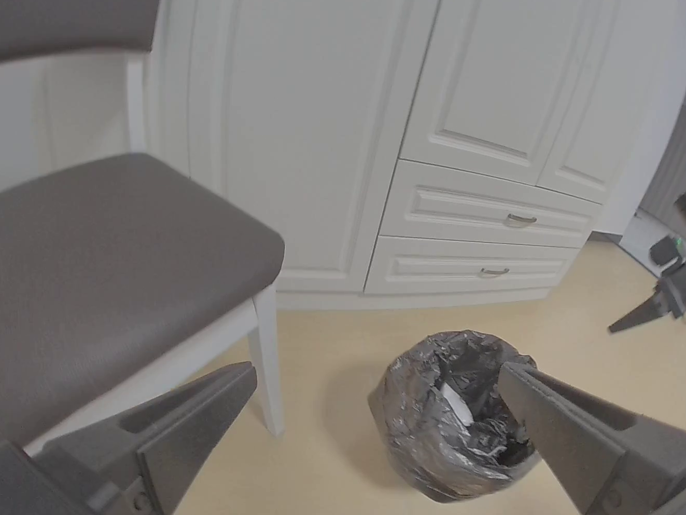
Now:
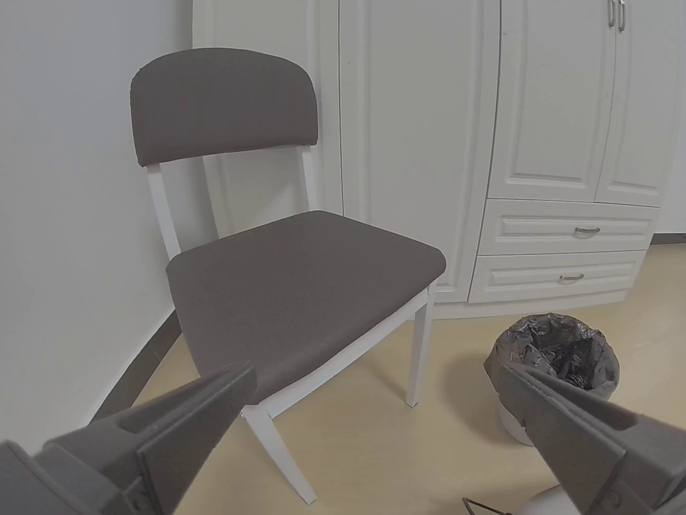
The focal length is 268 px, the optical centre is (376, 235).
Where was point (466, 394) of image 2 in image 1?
[351, 418]
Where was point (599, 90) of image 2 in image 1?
[569, 50]
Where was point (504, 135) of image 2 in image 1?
[436, 73]
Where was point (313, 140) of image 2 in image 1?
[147, 42]
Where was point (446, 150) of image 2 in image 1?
[348, 79]
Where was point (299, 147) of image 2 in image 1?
[128, 54]
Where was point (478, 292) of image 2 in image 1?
[377, 280]
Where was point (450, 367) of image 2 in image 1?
[333, 379]
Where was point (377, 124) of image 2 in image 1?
[247, 27]
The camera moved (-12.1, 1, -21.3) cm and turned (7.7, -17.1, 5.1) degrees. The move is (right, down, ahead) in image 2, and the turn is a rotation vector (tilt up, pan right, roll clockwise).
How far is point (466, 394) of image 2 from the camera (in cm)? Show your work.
Match in image 1: (351, 418)
Lens distortion: too large to triangulate
Estimated depth ≈ 63.4 cm
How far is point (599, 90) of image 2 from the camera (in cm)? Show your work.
Match in image 1: (569, 50)
Lens distortion: too large to triangulate
Estimated depth ≈ 57.7 cm
